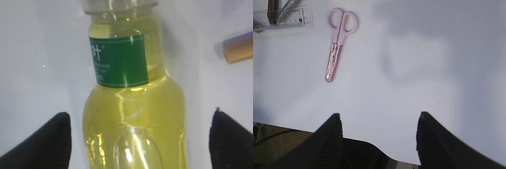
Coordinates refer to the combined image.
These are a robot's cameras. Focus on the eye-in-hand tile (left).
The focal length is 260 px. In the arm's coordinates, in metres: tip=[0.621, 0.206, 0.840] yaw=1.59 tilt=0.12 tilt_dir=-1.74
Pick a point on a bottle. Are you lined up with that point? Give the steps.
Bottle: at (133, 118)
Where the gripper would land: (143, 113)
Gap right in the image ≈ -0.006 m
Gap up in the image ≈ -0.002 m
Image right, in the arm's axes = (cos(yaw), sin(yaw)) = (cos(1.59), sin(1.59)) = (-0.019, 1.000)
Image up, in the arm's axes = (-sin(yaw), cos(yaw)) = (-1.000, -0.019)
Move = gap right × image right + gap up × image up = -0.006 × (-0.019, 1.000) + (-0.002) × (-1.000, -0.019) = (0.002, -0.006) m
Target = tip + move = (0.621, 0.206) + (0.002, -0.006) = (0.623, 0.200) m
Length of the move = √(0.002² + (-0.006)²) = 0.006 m
Lined up (within 0.02 m)? 0.006 < 0.02, so yes
